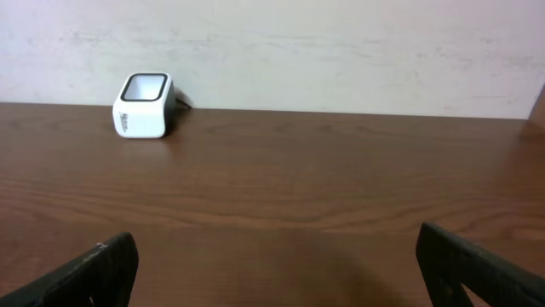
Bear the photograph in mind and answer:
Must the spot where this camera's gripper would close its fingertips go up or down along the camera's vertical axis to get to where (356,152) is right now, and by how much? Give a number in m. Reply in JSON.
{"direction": "up", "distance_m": 0.035}

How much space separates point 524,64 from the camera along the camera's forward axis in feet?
1.779

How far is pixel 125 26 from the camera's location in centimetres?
53.7

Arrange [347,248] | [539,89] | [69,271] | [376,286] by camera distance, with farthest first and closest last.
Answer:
[539,89], [347,248], [376,286], [69,271]

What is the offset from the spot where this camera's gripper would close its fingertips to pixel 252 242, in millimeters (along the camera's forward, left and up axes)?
(207, 19, -64)

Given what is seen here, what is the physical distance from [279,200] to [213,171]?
0.378ft

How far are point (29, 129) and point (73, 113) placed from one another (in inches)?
3.29

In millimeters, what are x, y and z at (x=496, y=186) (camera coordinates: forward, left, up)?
(393, -325, -49)

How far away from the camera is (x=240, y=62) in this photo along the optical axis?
22.22 inches

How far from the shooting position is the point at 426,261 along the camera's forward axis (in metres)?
0.090

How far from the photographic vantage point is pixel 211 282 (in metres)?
0.260

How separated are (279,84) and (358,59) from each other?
166mm

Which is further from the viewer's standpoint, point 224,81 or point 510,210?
point 224,81

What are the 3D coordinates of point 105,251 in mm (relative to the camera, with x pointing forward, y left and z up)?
(80, 48, -29)

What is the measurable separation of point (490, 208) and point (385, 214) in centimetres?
14.2

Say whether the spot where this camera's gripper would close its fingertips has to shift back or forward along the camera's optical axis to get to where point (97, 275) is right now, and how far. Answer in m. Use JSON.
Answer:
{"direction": "back", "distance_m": 0.022}

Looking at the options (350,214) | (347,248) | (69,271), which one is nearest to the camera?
(69,271)

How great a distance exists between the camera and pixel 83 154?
1.461ft

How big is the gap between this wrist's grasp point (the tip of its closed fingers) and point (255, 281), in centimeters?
18.9

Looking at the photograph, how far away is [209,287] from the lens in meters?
0.256

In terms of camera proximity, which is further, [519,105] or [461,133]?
[519,105]

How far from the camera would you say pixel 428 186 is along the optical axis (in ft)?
1.280

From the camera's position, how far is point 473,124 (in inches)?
22.38

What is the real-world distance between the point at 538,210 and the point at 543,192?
52 mm

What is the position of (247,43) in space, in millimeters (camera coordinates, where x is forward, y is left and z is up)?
(544, 45, 216)

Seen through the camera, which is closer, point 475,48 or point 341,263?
point 341,263

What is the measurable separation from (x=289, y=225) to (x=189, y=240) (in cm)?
11.4
